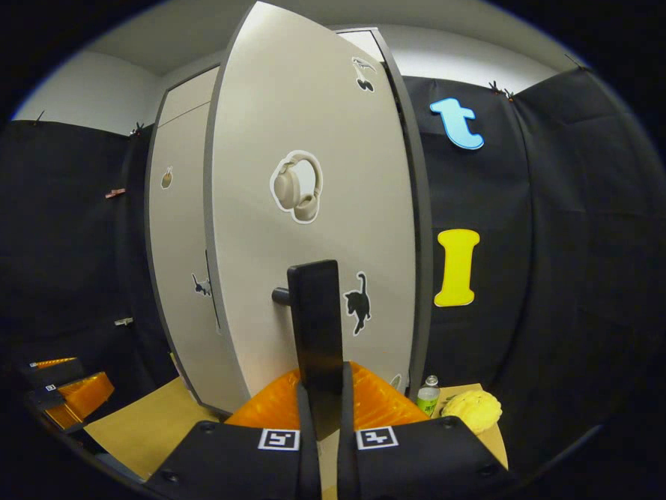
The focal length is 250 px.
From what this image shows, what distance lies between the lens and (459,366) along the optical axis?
2.661 feet

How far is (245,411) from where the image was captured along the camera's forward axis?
81 millimetres

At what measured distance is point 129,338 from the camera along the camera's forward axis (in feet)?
2.698

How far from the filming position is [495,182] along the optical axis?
2.375 feet

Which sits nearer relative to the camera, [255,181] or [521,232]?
[255,181]

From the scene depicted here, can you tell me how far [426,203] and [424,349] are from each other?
0.230 meters

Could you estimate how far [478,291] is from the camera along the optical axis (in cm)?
77.4

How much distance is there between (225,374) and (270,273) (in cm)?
42.8

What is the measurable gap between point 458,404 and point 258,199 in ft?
2.303

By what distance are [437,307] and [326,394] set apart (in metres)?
0.801

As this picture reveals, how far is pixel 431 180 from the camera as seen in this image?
761 millimetres

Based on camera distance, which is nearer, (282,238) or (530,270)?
(282,238)

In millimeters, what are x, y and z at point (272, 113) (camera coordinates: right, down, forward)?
(-39, -103, 131)

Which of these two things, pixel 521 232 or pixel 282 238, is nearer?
pixel 282 238

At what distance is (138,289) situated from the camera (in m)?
0.827

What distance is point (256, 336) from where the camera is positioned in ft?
0.428

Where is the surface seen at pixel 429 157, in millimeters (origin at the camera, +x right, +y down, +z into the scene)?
(347, -375, 753)

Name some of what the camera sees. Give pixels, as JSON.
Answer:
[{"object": "small bottle", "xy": [428, 393]}]
